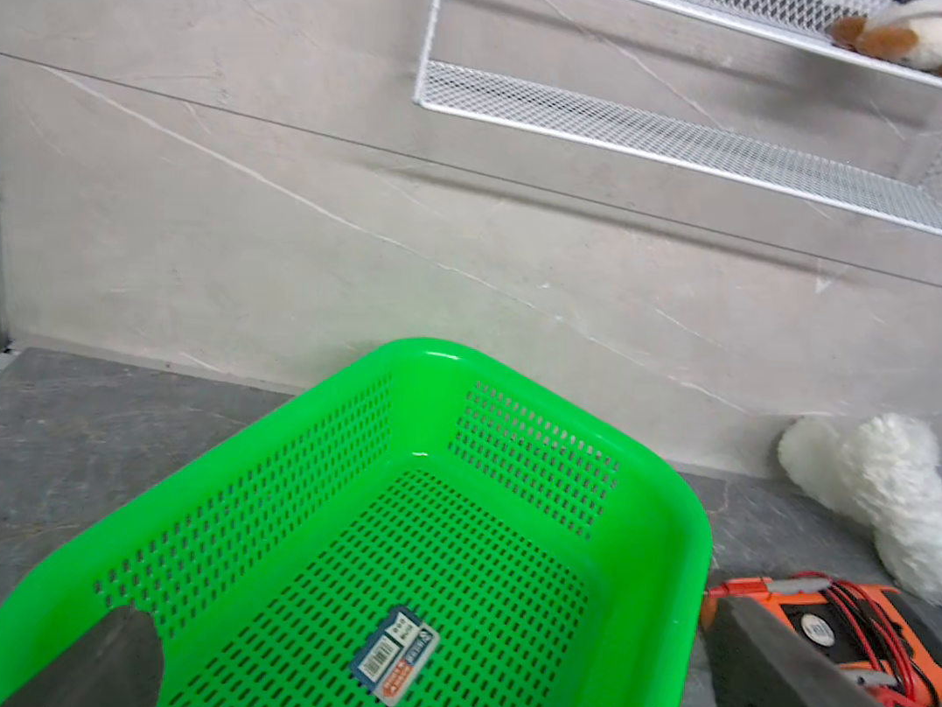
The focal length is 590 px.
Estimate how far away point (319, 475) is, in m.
0.420
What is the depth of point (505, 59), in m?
0.458
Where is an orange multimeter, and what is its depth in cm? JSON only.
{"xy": [857, 621], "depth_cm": 41.9}
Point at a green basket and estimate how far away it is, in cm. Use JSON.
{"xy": [431, 490], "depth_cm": 48.8}
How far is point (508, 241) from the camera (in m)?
0.525
